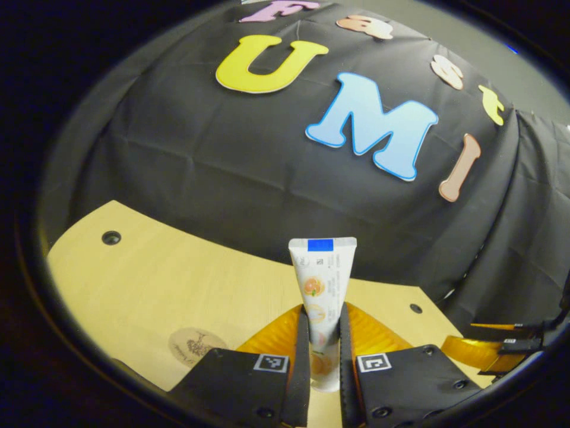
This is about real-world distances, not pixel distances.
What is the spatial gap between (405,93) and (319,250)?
79.7 centimetres

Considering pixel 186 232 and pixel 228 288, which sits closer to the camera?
pixel 228 288

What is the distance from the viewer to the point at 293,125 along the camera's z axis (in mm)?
554

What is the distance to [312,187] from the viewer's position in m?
0.615

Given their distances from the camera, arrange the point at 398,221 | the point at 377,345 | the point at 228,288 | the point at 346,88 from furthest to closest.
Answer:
the point at 398,221, the point at 346,88, the point at 228,288, the point at 377,345

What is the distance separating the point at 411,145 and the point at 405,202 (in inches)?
10.05

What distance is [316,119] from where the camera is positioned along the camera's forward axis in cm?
54.7

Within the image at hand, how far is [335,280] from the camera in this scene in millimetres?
96

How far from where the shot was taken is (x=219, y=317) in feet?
0.964

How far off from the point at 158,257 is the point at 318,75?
784 millimetres

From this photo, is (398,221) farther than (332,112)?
Yes

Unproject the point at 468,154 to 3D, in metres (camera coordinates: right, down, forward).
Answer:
(0.777, -0.314, 0.497)

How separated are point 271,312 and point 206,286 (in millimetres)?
152

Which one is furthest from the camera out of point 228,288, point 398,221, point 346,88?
point 398,221

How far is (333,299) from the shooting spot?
101 millimetres

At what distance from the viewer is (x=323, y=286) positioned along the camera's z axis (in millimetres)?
98

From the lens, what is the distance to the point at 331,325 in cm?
10.5

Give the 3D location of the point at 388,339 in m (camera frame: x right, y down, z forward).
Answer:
(0.051, 0.077, 0.069)

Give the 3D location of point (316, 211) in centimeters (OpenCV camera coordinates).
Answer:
(10.8, -0.8, 64.4)

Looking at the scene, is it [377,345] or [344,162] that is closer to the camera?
[377,345]

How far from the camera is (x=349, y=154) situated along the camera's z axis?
576 millimetres

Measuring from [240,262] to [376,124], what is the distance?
0.659 metres

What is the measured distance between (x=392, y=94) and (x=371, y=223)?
58.6 centimetres
